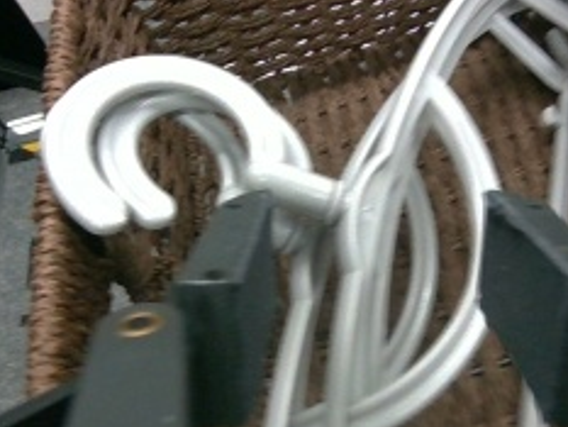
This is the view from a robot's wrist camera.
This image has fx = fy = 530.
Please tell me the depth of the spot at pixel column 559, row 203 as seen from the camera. 0.224 m.
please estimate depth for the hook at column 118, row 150 0.158 m.
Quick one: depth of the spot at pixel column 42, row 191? 0.148 m.
